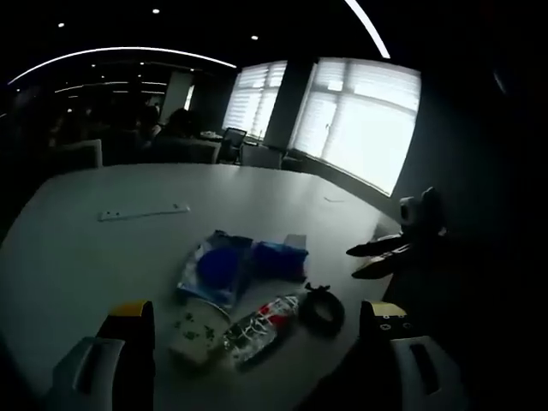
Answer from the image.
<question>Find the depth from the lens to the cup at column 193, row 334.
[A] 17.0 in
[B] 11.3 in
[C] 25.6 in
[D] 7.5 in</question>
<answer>D</answer>
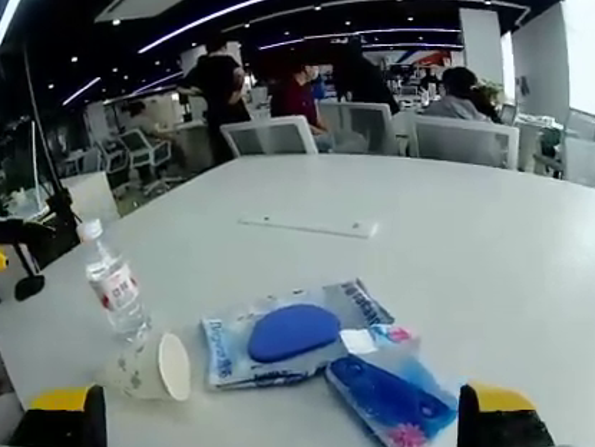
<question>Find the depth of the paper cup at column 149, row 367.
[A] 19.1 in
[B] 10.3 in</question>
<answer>B</answer>
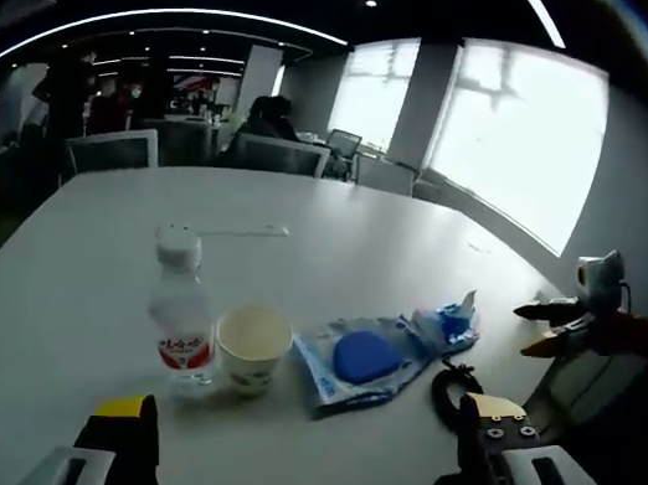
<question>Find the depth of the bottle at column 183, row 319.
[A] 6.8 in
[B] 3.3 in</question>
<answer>A</answer>
